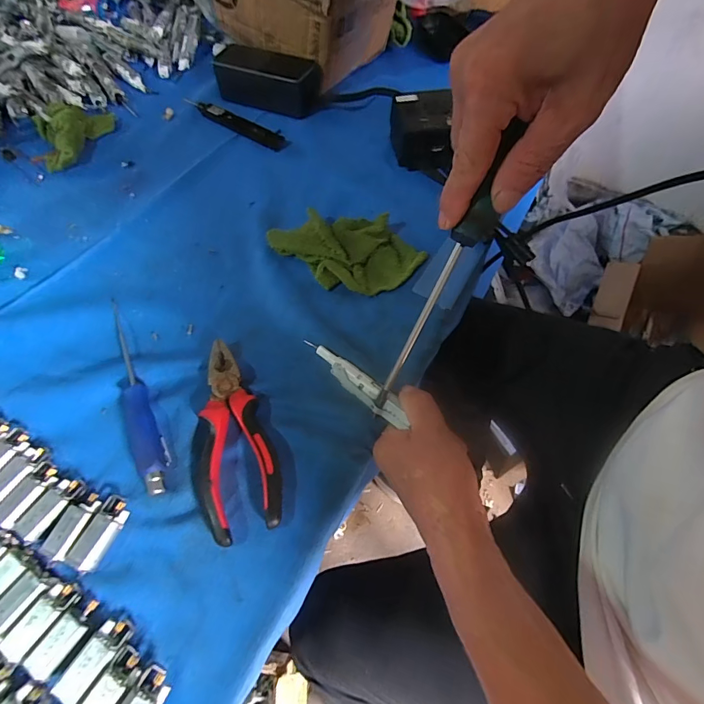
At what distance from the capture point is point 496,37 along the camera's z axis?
184 millimetres

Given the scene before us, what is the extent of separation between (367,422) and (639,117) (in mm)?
883

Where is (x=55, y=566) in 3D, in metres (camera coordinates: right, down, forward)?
(-0.200, 0.145, 0.274)

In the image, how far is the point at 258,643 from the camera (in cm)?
25.9

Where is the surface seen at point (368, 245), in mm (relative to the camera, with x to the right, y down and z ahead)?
(16, -105, 403)

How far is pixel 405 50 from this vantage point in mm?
583

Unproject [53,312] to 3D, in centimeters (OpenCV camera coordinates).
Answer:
(-27.9, -3.7, 38.0)

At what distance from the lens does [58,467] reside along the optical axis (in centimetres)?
31.0

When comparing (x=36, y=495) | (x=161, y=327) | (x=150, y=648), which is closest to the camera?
(x=150, y=648)

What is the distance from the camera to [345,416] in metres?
0.324

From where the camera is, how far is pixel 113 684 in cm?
23.8

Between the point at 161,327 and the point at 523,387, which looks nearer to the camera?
the point at 161,327

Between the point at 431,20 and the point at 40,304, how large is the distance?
64.6 cm

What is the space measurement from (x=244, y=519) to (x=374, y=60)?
625 mm

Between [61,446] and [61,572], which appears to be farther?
[61,446]

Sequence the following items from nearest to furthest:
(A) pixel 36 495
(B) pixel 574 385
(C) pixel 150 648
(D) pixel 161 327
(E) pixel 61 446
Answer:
(C) pixel 150 648 → (A) pixel 36 495 → (E) pixel 61 446 → (D) pixel 161 327 → (B) pixel 574 385

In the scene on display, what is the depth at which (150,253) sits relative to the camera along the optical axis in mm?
418

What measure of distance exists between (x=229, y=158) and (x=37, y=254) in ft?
0.759

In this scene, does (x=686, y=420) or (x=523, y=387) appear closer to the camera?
(x=686, y=420)

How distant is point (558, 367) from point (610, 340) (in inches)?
2.50

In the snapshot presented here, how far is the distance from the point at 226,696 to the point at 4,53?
765mm

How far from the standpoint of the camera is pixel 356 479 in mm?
309

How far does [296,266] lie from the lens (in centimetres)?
40.8
